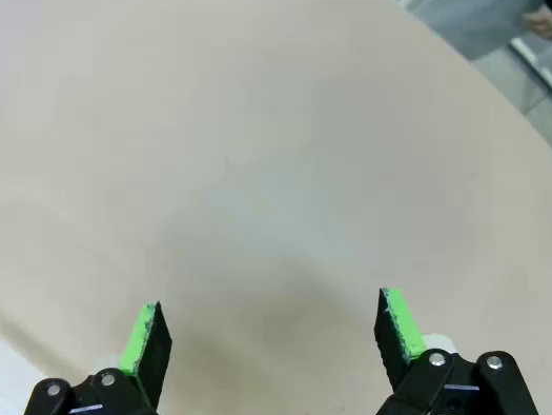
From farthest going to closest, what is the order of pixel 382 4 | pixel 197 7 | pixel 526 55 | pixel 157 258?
pixel 526 55
pixel 382 4
pixel 197 7
pixel 157 258

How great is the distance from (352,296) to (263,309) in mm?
62

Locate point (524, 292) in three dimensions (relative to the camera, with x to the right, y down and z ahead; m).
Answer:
(0.219, 0.073, 0.282)

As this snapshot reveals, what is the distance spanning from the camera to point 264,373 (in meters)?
0.237

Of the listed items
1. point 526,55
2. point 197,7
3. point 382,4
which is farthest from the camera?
point 526,55

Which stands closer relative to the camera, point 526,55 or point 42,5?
point 42,5

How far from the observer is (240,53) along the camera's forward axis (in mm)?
262

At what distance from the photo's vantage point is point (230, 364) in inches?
9.20

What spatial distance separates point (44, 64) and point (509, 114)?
0.396m

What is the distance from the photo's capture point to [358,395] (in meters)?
0.245

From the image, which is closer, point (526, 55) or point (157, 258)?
point (157, 258)

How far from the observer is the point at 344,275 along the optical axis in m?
0.254

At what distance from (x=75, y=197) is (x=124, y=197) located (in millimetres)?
35

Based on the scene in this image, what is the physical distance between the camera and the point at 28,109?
0.754ft

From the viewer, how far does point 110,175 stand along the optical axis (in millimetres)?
235

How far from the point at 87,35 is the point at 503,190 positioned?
1.175 feet

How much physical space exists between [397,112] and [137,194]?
19.9cm

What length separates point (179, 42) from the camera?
0.837 ft

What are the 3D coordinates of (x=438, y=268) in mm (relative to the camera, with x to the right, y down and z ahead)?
(123, 45, 268)

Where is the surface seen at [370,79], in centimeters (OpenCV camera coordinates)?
(7.3, -9.8, 27.8)

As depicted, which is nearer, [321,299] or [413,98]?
[321,299]

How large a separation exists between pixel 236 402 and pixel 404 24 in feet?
1.063

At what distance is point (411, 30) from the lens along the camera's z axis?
11.51 inches
